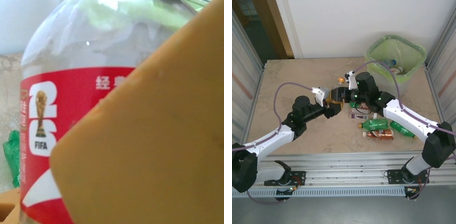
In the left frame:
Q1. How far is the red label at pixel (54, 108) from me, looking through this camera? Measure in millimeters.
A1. 59 mm

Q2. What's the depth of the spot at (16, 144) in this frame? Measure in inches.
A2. 13.4 in

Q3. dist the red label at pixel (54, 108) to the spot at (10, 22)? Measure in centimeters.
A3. 62.9 cm

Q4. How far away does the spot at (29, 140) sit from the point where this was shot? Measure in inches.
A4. 2.5 in

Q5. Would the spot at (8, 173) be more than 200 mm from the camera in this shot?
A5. yep

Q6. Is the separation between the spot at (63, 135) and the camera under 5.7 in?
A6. yep

